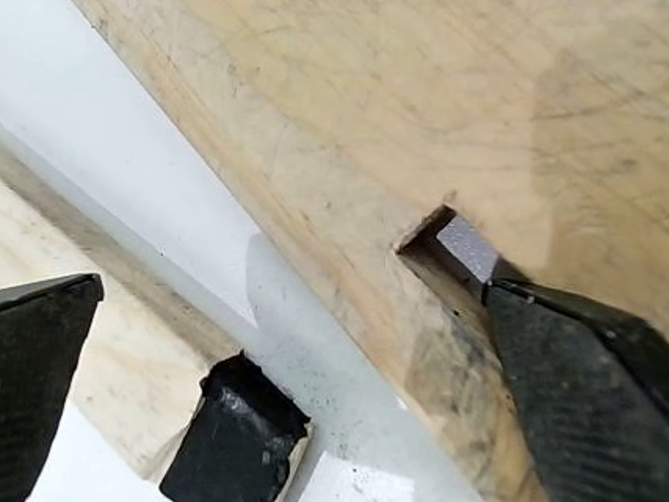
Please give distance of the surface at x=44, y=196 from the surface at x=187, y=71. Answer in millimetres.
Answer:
72 mm.
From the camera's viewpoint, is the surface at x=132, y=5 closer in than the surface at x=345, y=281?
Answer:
No.
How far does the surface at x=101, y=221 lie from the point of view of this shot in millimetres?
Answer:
151 mm.
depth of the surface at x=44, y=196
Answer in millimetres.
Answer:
149 mm.
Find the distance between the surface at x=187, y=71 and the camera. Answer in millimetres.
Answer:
115 mm.
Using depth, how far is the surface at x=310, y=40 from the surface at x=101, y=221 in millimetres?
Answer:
92 mm.
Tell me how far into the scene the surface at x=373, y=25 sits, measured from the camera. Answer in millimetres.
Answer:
100 mm.
